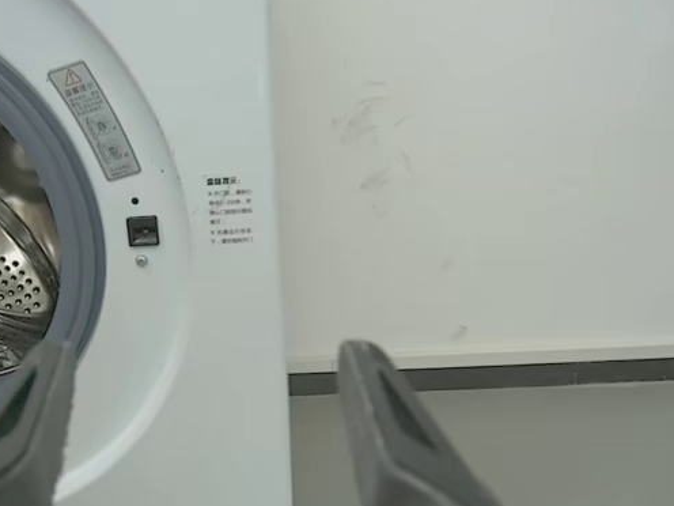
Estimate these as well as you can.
**Question:** From the camera, how far is the white wall at <499, 87>?
(A) 110 inches
(B) 41 inches
(C) 67 inches
(D) 25 inches
**Answer:** B

**Question:** Depth ordering question: the spot at <574, 308> in front of the spot at <209, 94> relative to the camera?
(A) Yes
(B) No
**Answer:** B

**Question:** What is the depth value of the spot at <222, 286>?
(A) 59 inches
(B) 10 inches
(C) 33 inches
(D) 19 inches
**Answer:** D

**Question:** how far away is the spot at <644, 313> from the camera in this shot
(A) 11 inches
(B) 23 inches
(C) 97 inches
(D) 47 inches
**Answer:** D

**Question:** camera to the spot at <332, 144> distance pls
(A) 76 inches
(B) 41 inches
(C) 22 inches
**Answer:** B

**Question:** i need the depth for the spot at <604, 471>
(A) 39 inches
(B) 19 inches
**Answer:** A

**Question:** Estimate how far from the lens the spot at <381, 234> is.
(A) 25 inches
(B) 15 inches
(C) 43 inches
**Answer:** C

**Question:** how far is it the spot at <381, 234> to the white wall at <499, 87>
(A) 10 inches
(B) 7 inches
**Answer:** A

